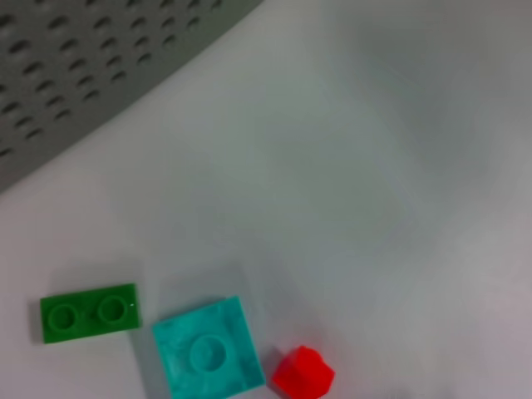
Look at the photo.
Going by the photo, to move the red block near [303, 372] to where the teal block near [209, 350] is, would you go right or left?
left

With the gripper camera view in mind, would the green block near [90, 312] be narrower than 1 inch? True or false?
true

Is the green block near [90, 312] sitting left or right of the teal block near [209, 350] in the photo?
left

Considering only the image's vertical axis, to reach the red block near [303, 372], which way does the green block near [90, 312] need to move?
down

